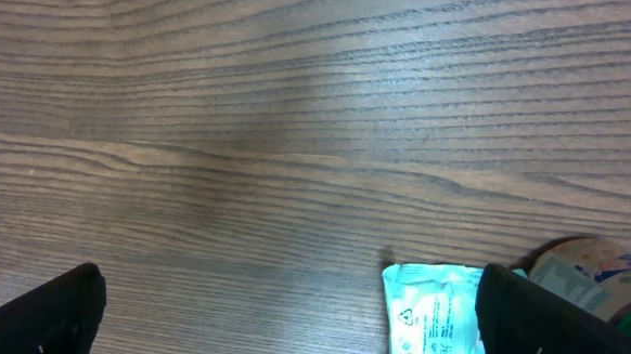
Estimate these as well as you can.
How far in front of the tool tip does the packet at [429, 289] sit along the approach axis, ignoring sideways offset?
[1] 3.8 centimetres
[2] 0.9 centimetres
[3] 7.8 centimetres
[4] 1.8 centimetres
3
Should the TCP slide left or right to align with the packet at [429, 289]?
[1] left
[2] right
2
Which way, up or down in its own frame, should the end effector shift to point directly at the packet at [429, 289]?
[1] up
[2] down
2
